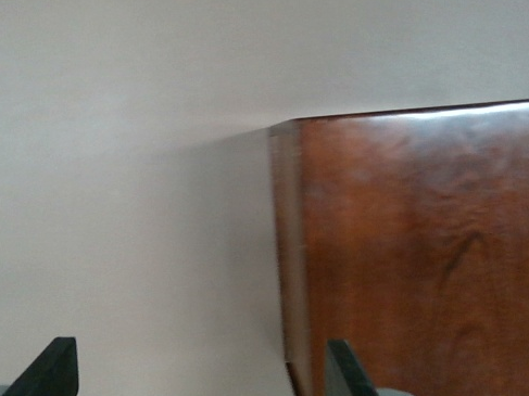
how far to the glossy reddish-brown wooden box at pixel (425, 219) from the fingertips

approximately 28.9 cm

